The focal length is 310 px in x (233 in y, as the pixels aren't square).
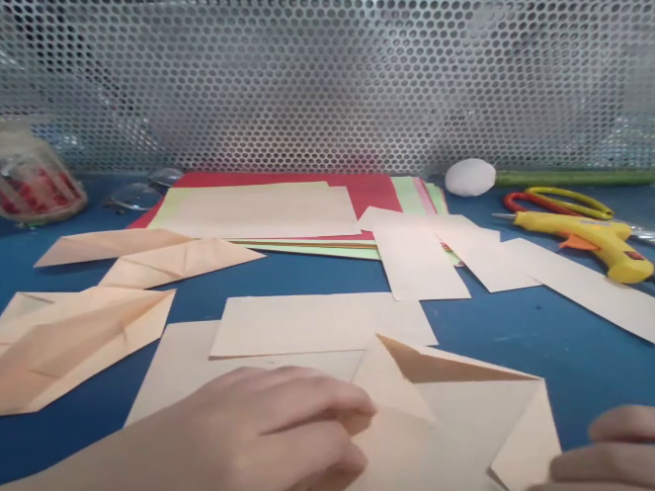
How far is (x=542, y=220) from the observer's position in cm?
32.5

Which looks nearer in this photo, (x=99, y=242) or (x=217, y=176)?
(x=99, y=242)

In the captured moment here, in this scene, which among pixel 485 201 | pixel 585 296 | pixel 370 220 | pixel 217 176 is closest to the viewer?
pixel 585 296

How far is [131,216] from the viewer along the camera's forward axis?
37.2 cm

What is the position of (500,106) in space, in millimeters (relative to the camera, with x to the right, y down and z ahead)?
(264, -281, 482)

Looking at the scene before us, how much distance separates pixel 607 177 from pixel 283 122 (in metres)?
0.485

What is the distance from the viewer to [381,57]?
1.448 ft

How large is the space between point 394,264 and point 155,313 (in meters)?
0.197

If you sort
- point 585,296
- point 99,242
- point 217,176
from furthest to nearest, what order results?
point 217,176, point 99,242, point 585,296

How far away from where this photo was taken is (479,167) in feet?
1.268

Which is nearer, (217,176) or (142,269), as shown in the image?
(142,269)

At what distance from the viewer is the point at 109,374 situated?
0.190 meters

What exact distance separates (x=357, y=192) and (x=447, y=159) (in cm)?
23.0

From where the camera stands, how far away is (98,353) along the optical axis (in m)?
0.202

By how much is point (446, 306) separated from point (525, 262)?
0.108 metres

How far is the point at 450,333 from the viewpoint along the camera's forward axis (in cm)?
21.4

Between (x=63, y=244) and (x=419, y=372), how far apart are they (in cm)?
30.5

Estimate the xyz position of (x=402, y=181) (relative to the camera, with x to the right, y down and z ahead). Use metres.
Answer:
(0.108, -0.121, 0.450)

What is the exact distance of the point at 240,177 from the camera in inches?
18.07

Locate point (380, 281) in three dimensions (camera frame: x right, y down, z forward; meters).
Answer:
(0.045, 0.041, 0.261)

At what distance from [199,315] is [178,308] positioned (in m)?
0.020

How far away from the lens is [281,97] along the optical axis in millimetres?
484
